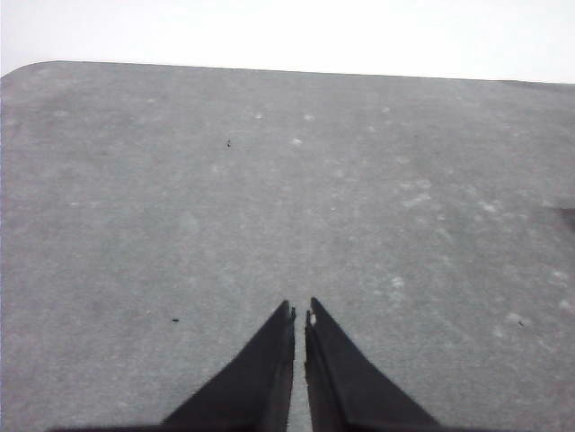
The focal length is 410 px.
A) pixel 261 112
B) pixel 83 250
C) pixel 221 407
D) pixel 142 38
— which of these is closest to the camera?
pixel 221 407

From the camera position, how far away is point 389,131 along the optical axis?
0.513 metres

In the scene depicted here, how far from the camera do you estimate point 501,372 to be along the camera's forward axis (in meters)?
0.238

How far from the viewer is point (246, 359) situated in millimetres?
89

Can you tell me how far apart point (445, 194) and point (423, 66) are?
396mm

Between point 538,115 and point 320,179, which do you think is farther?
point 538,115

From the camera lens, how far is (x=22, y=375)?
0.714 ft

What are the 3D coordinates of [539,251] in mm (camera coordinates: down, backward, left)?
(29, -332, -194)

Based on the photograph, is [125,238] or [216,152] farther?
[216,152]

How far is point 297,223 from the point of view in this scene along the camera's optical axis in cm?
34.4

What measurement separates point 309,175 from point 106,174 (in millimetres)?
195

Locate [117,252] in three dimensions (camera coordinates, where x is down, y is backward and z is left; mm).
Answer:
(27, -302, 134)

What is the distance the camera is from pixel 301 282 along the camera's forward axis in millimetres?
288

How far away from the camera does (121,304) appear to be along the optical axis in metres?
0.262

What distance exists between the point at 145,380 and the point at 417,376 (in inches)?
5.91

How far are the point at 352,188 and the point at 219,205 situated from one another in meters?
0.129

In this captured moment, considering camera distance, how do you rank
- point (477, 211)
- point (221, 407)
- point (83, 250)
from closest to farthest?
point (221, 407) → point (83, 250) → point (477, 211)

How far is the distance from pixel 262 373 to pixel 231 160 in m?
0.361

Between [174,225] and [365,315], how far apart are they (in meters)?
0.168

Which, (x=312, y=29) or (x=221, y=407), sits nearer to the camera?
(x=221, y=407)

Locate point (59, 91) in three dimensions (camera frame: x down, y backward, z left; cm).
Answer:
(-16.9, -56.0, 32.7)

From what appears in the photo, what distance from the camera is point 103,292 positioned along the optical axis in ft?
0.885

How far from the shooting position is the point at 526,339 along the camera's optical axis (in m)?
0.258
